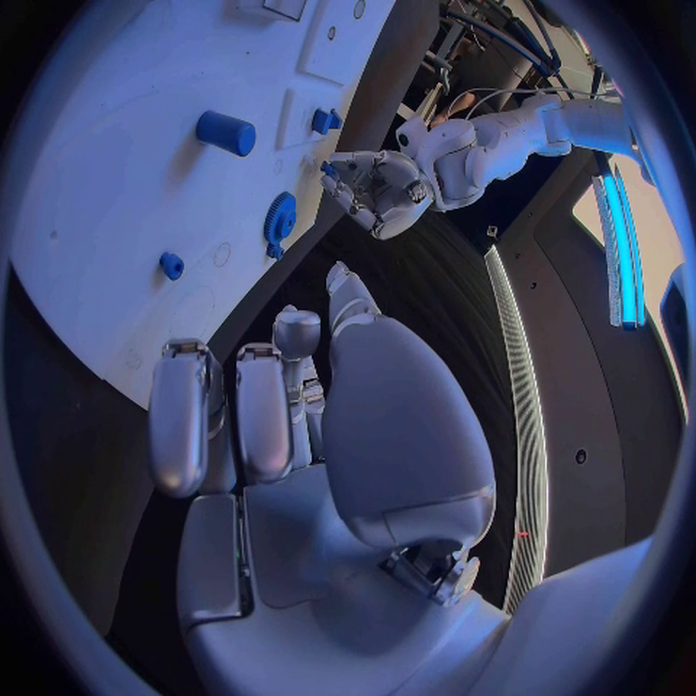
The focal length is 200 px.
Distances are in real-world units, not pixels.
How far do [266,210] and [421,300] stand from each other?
1103 mm

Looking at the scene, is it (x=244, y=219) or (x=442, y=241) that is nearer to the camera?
(x=244, y=219)

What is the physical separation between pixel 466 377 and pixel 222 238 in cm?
129.8

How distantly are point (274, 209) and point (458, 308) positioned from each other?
1495 mm

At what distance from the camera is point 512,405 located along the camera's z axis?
1.236 m

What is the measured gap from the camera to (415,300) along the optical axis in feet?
3.660

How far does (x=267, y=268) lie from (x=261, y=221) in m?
0.093

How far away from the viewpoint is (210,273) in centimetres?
16.9

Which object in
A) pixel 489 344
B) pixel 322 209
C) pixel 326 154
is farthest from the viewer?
pixel 489 344

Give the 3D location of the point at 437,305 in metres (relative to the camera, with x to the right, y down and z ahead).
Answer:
(0.633, -0.223, 1.210)

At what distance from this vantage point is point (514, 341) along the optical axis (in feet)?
4.868

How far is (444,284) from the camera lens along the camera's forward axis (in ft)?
4.499

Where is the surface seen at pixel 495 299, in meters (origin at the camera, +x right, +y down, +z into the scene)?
(1.818, -0.453, 1.889)

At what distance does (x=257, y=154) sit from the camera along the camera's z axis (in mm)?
139

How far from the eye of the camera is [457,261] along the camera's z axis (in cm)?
169.4

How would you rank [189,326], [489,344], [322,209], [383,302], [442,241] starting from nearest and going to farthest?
[189,326]
[322,209]
[383,302]
[489,344]
[442,241]

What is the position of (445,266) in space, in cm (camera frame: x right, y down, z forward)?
(90.0, -56.5, 151.5)

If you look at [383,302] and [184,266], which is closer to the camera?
[184,266]

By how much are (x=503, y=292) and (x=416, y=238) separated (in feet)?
4.533

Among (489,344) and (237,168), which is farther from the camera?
(489,344)

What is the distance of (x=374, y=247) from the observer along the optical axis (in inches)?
44.90

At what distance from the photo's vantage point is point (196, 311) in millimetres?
172

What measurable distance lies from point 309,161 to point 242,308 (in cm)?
20.7
